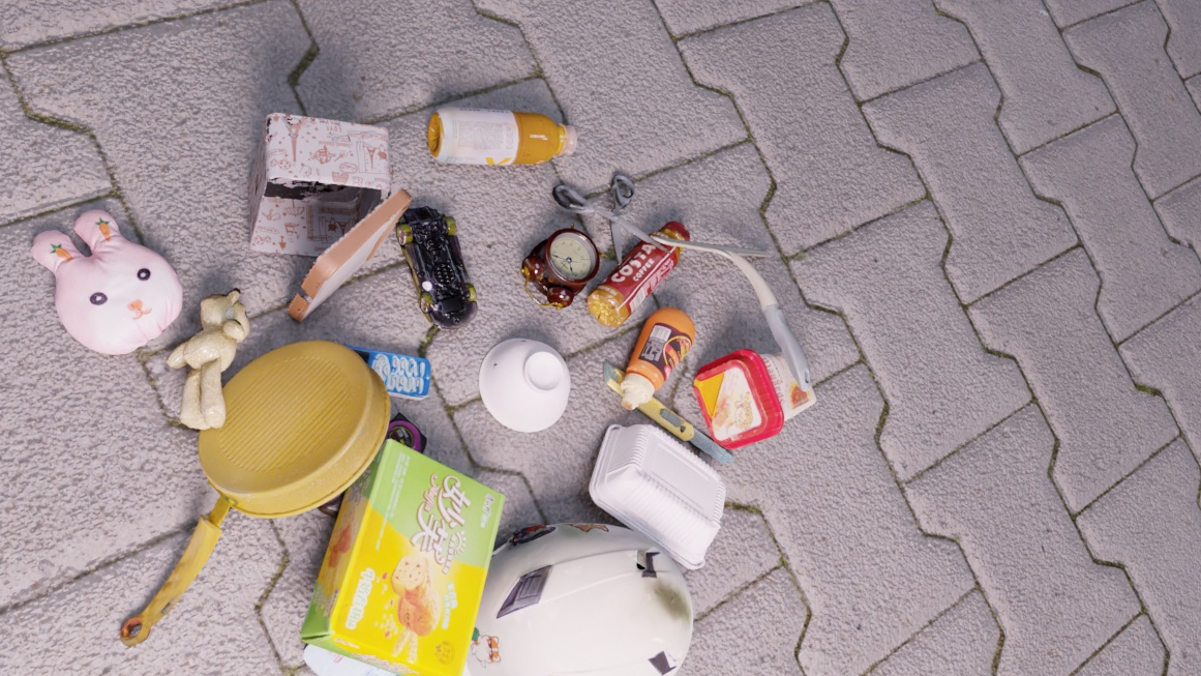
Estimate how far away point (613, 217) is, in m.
1.221
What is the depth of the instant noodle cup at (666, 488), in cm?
114.1
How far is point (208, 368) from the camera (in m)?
0.944
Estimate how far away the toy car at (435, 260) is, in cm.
113.0
